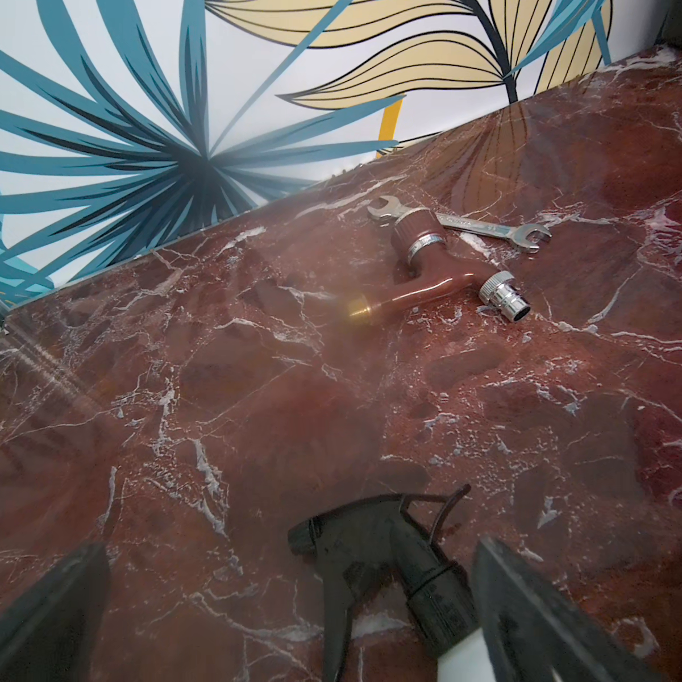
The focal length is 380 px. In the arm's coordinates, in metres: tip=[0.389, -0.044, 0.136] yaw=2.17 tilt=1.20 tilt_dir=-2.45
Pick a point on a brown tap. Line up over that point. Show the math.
Brown tap: pixel (427, 278)
Going straight down, the gripper lands at: (344, 618)
Gap right in the picture ≈ 0.080 m
Gap up in the picture ≈ 0.185 m
Picture right, in the arm's axes = (cos(yaw), sin(yaw)) = (cos(2.17), sin(2.17)) = (-0.564, 0.826)
Picture up, in the arm's axes = (-sin(yaw), cos(yaw)) = (-0.826, -0.564)
Move = gap right × picture right + gap up × picture up = 0.080 × (-0.564, 0.826) + 0.185 × (-0.826, -0.564) = (-0.198, -0.038) m
New position = tip + move = (0.389, -0.044) + (-0.198, -0.038) = (0.191, -0.082) m
Distance to move = √((-0.198)² + (-0.038)²) = 0.202 m
Lined up to begin with (within 0.02 m)? 0.202 ≥ 0.02, so no
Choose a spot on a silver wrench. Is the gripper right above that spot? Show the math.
Silver wrench: pixel (481, 227)
Going straight down, the gripper lands at: (344, 618)
Gap right in the picture ≈ 0.137 m
Gap up in the picture ≈ 0.245 m
Picture right, in the arm's axes = (cos(yaw), sin(yaw)) = (cos(2.17), sin(2.17)) = (-0.564, 0.826)
Picture up, in the arm's axes = (-sin(yaw), cos(yaw)) = (-0.826, -0.564)
Move = gap right × picture right + gap up × picture up = 0.137 × (-0.564, 0.826) + 0.245 × (-0.826, -0.564) = (-0.280, -0.025) m
New position = tip + move = (0.389, -0.044) + (-0.280, -0.025) = (0.109, -0.069) m
Distance to move = √((-0.280)² + (-0.025)²) = 0.281 m
Lined up (within 0.02 m)? 0.281 ≥ 0.02, so no
